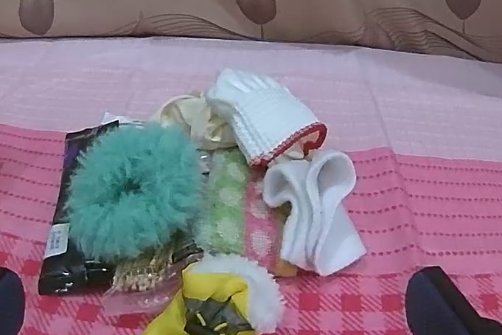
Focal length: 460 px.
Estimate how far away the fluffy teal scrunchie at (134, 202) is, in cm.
27.3
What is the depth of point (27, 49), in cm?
55.3
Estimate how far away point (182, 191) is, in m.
0.251
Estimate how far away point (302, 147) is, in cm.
31.3
